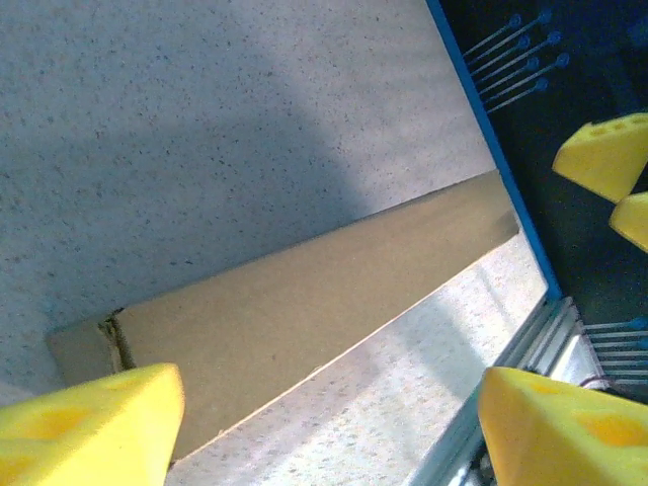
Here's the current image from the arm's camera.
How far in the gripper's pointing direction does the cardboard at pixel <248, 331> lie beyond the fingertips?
1.6 inches
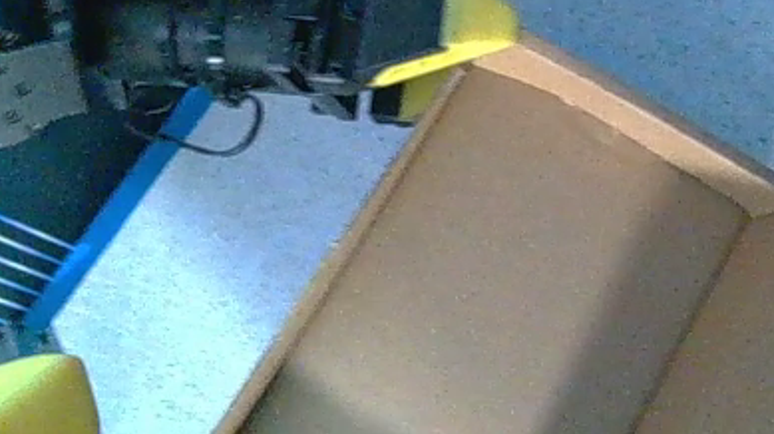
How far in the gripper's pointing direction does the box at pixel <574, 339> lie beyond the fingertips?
7.1 inches
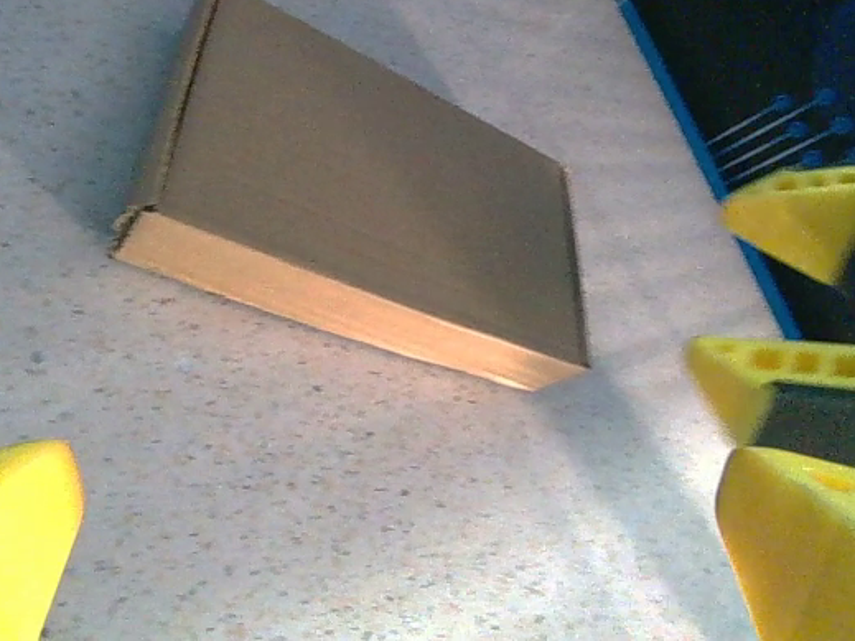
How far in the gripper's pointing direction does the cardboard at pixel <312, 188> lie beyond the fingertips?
9.4 inches
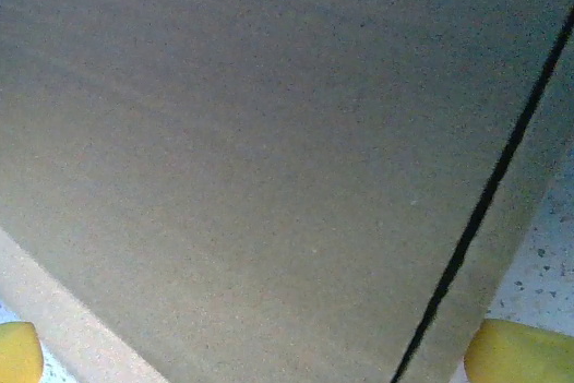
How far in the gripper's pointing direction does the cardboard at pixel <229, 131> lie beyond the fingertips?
2.1 inches
